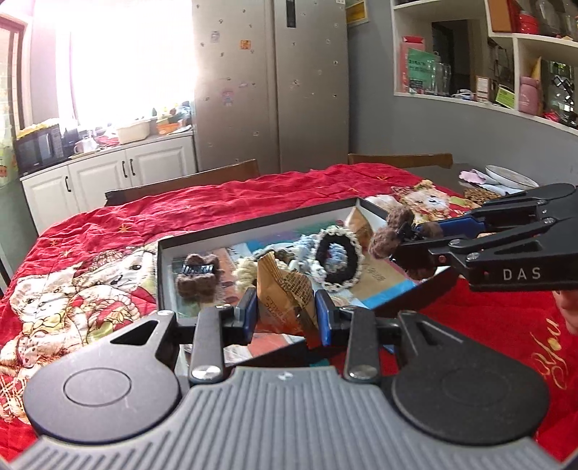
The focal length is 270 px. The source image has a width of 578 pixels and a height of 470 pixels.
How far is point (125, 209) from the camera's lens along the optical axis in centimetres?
50.0

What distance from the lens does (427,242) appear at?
0.520ft

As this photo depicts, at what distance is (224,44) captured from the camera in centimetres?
110.7

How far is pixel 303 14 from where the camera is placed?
1.152 meters

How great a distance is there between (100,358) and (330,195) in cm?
52.3

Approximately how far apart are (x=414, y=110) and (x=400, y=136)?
17.4cm

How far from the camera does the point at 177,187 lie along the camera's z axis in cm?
73.8

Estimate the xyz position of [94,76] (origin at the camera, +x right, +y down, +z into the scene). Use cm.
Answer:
(-152.8, -122.5, 147.1)

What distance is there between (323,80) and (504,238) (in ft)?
5.052

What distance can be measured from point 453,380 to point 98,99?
242.1 cm

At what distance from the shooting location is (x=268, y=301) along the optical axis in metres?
0.144

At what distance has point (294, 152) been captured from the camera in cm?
150.2

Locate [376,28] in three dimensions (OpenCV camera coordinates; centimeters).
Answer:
(51.7, -115.7, 115.9)

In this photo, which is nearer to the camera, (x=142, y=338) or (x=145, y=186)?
(x=142, y=338)

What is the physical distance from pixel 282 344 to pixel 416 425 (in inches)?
7.74

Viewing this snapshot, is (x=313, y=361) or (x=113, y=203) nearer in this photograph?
(x=313, y=361)

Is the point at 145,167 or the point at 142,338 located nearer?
the point at 142,338

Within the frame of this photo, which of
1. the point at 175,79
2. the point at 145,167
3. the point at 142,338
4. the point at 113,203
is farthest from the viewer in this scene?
the point at 175,79

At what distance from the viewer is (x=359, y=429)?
3.8 cm

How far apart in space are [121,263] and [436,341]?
39.3 cm

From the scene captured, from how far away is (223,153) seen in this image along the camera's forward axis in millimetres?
1370

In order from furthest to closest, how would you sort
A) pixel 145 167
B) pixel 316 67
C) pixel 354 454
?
pixel 145 167 → pixel 316 67 → pixel 354 454

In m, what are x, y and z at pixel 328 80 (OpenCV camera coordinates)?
(0.250, -0.871, 1.391)
